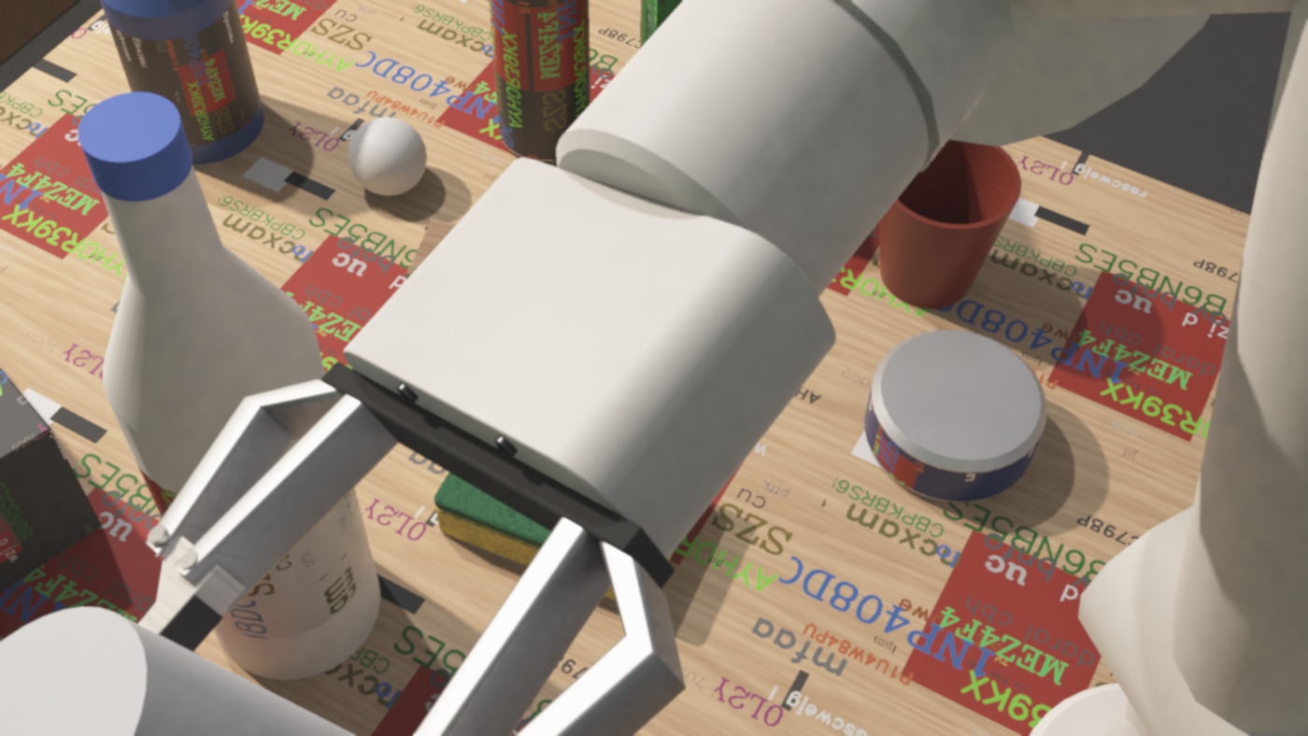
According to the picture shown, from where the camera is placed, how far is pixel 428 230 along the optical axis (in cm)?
80.5

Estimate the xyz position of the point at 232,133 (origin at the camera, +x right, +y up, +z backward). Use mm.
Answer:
(-238, 132, -854)

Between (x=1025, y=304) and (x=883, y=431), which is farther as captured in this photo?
(x=1025, y=304)

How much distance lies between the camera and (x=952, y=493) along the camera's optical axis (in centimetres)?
72.5

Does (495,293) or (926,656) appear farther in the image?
(926,656)

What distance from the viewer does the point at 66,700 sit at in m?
0.26

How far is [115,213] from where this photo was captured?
469 mm

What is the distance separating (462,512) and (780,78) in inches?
16.43

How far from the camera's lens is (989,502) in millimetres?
736

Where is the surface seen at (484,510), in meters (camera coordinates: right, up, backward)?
(-0.078, -0.065, -0.694)

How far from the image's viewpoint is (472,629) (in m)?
0.69

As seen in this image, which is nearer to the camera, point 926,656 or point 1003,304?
point 926,656

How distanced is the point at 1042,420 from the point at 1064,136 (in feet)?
4.90

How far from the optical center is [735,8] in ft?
1.06

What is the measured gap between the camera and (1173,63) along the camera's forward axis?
222.1 cm

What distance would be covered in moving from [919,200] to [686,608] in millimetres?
265

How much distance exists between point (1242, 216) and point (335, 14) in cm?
55.3
